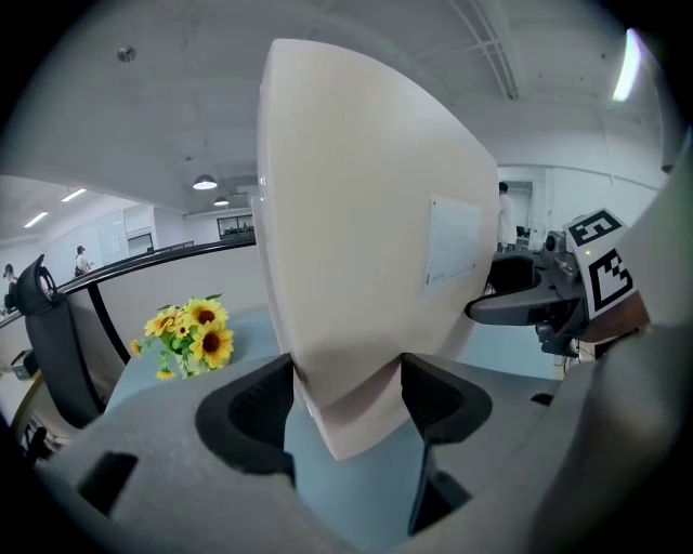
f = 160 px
Out of point (x=220, y=169) and point (x=247, y=339), which one is the farther away? point (x=220, y=169)
If I drew a straight line from point (x=226, y=298) to point (x=258, y=271), how long would it be? Measure in metres. Leave out the unit. 0.16
Okay, point (x=226, y=298) versus point (x=242, y=152): which one's closer to the camera? point (x=226, y=298)
